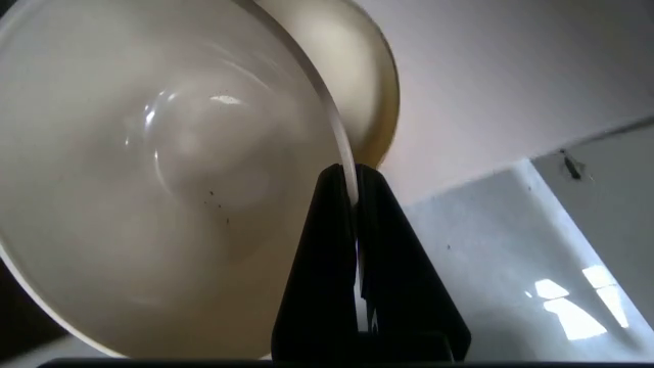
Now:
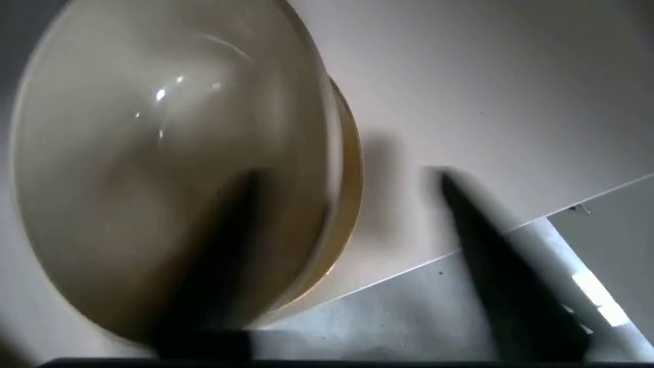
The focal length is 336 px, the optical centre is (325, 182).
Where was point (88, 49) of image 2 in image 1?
out of view
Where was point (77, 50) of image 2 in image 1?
out of view
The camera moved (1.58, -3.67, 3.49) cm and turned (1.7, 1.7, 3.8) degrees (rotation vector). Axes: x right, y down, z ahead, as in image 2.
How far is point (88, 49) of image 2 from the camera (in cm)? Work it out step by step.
In image 1: out of view, so can't triangulate
Depth by eye ≈ 14.2 cm
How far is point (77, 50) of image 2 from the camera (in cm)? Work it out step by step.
In image 1: out of view, so can't triangulate
Depth by eye ≈ 14.0 cm
